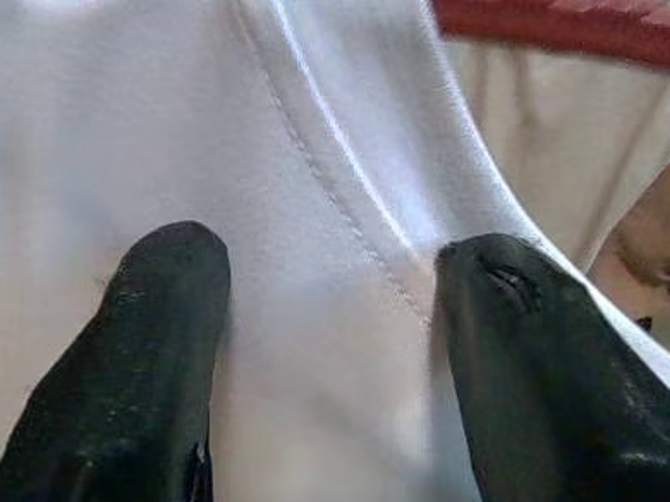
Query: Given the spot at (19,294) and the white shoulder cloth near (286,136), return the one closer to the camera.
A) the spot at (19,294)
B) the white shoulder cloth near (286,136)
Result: B
